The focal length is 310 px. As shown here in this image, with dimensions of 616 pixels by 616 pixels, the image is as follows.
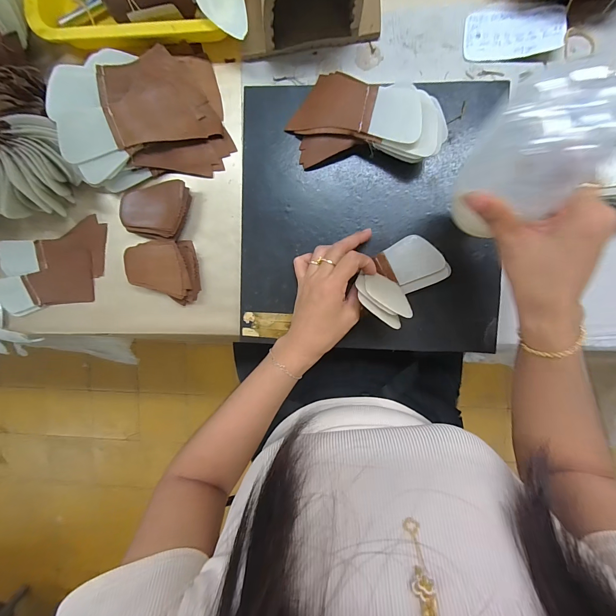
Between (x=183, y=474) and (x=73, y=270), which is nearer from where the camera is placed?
(x=183, y=474)

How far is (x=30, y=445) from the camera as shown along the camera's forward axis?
1328mm

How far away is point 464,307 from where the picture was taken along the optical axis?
1.203ft

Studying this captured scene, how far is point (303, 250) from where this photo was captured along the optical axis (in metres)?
0.379

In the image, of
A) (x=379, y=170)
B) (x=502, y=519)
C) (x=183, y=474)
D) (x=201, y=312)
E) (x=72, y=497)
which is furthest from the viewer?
(x=72, y=497)

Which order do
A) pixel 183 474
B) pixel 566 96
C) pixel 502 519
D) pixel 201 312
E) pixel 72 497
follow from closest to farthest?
pixel 566 96, pixel 502 519, pixel 183 474, pixel 201 312, pixel 72 497

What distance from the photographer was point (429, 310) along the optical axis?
1.223 feet

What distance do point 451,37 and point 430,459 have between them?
1.485 ft

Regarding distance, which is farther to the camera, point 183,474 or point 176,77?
point 176,77

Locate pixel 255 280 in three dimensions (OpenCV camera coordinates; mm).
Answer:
(-65, -34, 386)

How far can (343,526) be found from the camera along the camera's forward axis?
0.199m

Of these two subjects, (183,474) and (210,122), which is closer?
(183,474)

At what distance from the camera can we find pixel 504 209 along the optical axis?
0.229 m

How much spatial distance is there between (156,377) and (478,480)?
3.953ft

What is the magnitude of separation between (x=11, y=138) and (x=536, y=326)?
0.584 m

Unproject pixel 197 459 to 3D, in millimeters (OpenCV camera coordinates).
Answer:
(-116, 159, 327)

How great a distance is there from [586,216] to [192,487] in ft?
1.328

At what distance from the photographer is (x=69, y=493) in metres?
1.301

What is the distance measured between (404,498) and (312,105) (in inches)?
15.21

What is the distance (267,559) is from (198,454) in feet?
0.550

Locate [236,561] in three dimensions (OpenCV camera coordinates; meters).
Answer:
(-0.044, 0.157, 0.193)

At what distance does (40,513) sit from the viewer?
1296 millimetres

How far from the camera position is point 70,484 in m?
1.292
